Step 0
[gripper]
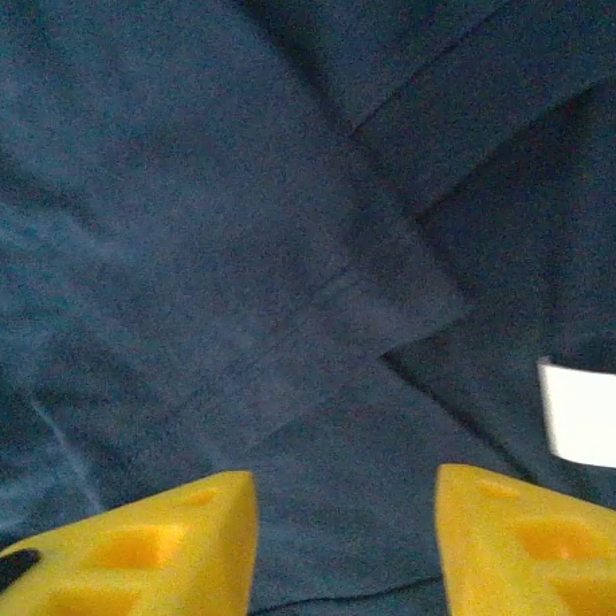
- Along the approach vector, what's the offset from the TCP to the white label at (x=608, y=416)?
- Around 1.2 inches
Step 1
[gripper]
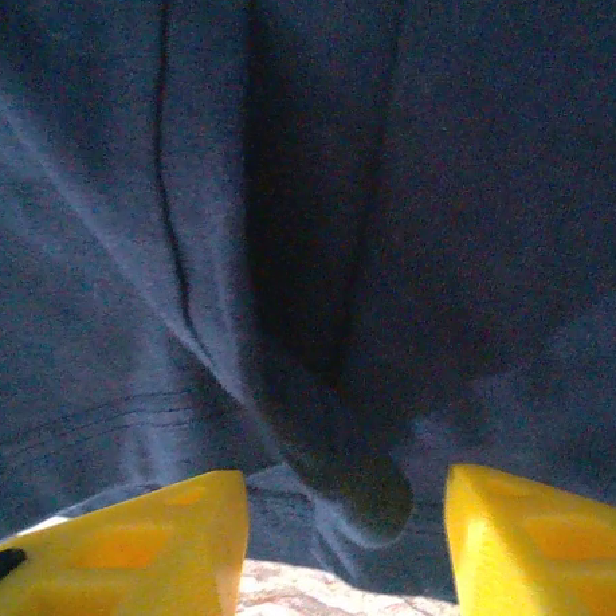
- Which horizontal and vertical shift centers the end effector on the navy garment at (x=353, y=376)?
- Right by 0.1 inches / up by 0.3 inches
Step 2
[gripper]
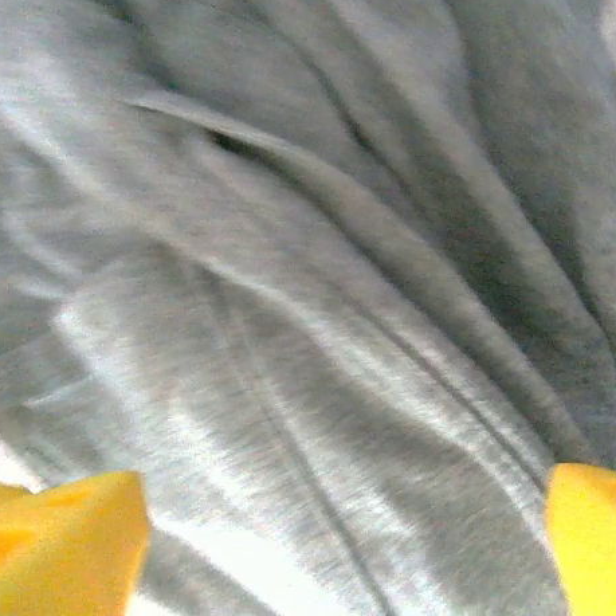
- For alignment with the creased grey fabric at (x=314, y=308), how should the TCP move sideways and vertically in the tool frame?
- Left by 0.3 inches / up by 0.8 inches
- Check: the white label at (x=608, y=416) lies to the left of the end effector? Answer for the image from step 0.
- No
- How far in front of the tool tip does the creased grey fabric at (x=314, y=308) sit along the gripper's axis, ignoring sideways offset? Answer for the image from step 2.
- Around 1.2 inches
